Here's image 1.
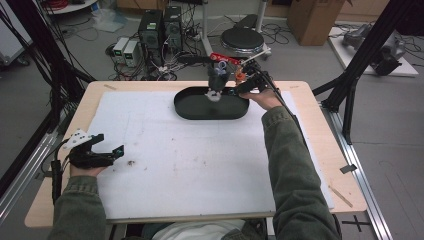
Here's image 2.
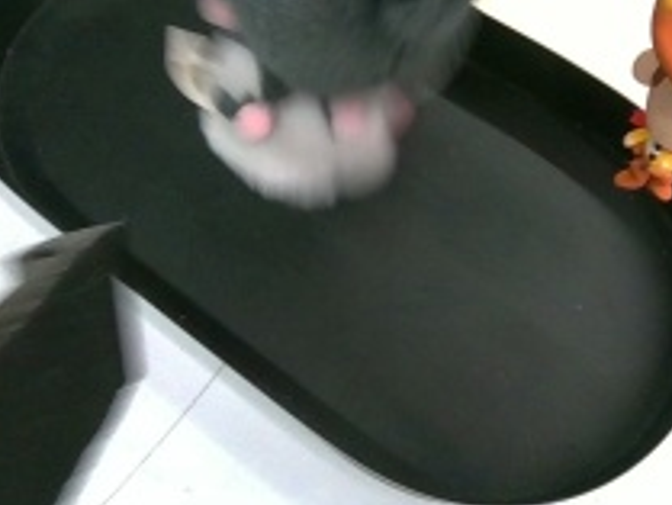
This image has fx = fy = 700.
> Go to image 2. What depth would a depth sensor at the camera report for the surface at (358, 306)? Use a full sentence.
The camera is separated from the surface at (358, 306) by 247 millimetres.
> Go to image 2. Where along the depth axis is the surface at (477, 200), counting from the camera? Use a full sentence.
In camera coordinates, the surface at (477, 200) has a depth of 257 millimetres.
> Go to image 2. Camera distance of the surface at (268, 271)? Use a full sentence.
Seen from the camera, the surface at (268, 271) lies at a depth of 253 millimetres.
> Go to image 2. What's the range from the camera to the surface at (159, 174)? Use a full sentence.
The camera sees the surface at (159, 174) at a depth of 270 millimetres.
